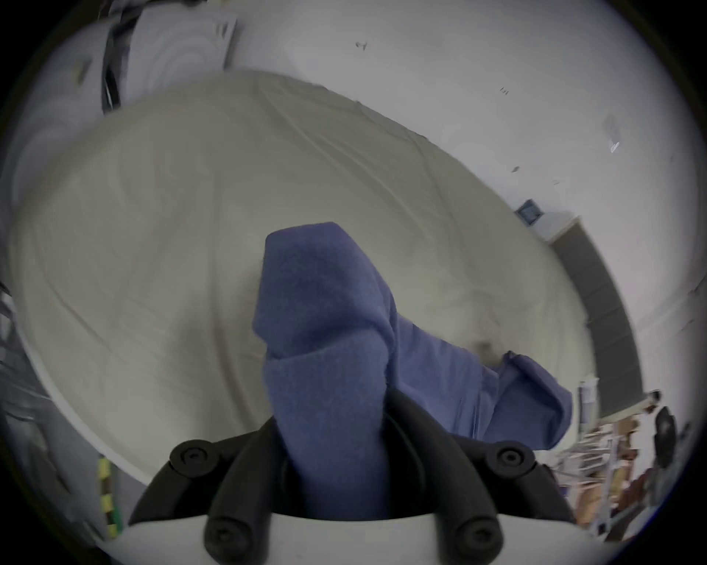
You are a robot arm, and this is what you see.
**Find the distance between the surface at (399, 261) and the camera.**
22.5cm

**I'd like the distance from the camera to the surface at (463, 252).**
29.4cm

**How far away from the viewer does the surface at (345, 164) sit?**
27.7cm

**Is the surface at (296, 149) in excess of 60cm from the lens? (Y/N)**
N

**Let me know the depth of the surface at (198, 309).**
12.7cm

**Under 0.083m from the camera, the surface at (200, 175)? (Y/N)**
N

